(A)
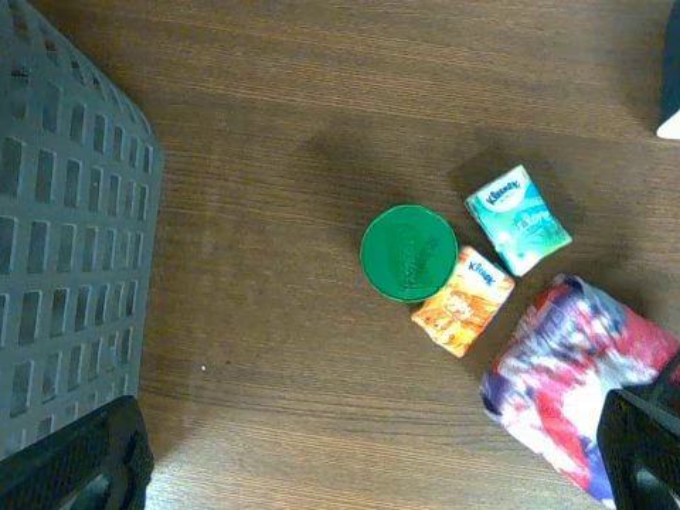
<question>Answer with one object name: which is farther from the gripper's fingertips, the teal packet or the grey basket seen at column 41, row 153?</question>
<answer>the teal packet</answer>
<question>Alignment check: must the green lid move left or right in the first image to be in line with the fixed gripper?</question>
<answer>left</answer>
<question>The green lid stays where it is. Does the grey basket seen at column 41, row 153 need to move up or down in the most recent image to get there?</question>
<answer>down</answer>
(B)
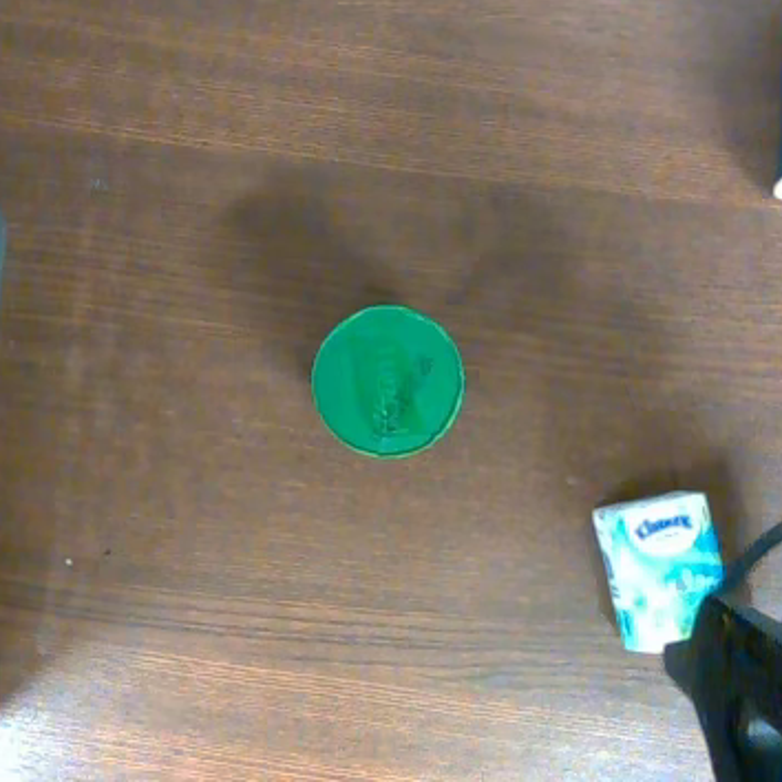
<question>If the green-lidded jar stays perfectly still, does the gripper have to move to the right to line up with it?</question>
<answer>yes</answer>
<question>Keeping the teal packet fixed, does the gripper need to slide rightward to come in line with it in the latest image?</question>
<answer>yes</answer>
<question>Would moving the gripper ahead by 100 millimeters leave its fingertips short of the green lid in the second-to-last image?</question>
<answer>yes</answer>
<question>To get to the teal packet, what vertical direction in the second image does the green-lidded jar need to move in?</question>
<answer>down</answer>
